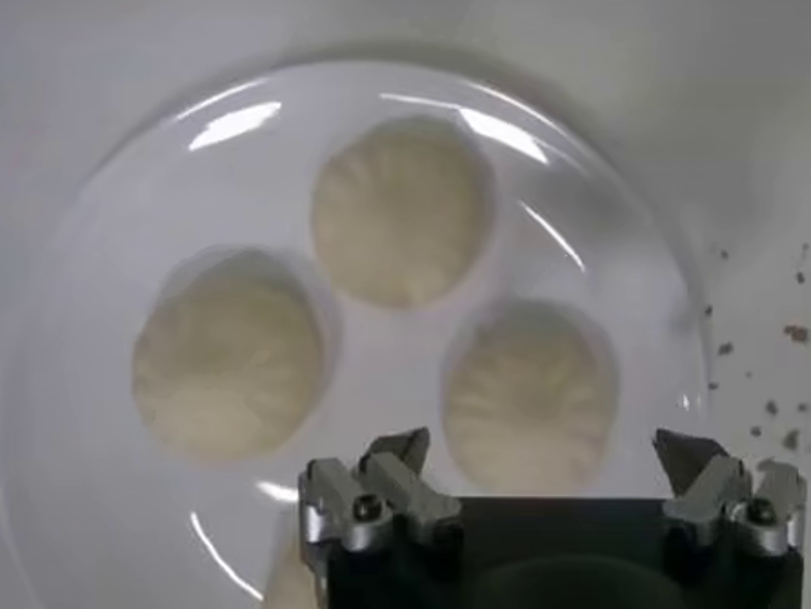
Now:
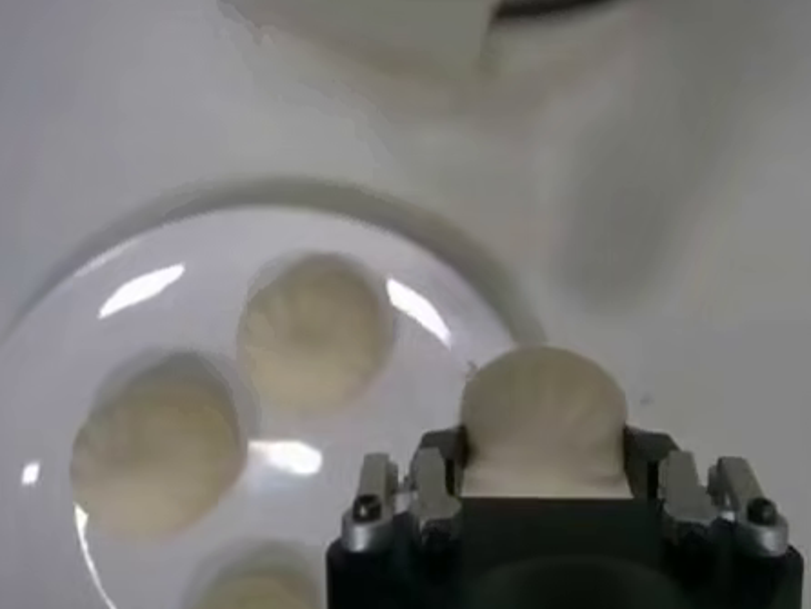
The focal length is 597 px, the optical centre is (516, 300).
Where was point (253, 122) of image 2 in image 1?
out of view
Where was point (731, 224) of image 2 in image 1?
out of view
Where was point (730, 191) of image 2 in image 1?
out of view
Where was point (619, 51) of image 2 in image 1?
out of view
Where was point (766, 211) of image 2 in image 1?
out of view
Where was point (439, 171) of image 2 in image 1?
out of view
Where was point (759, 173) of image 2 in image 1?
out of view
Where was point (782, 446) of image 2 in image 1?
out of view
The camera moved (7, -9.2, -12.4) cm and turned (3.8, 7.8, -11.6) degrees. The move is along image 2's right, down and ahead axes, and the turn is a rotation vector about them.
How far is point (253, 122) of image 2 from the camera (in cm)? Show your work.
In image 1: out of view, so can't triangulate
Estimated depth ≈ 40.9 cm
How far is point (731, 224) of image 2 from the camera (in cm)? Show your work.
In image 1: out of view, so can't triangulate
Estimated depth ≈ 48.4 cm
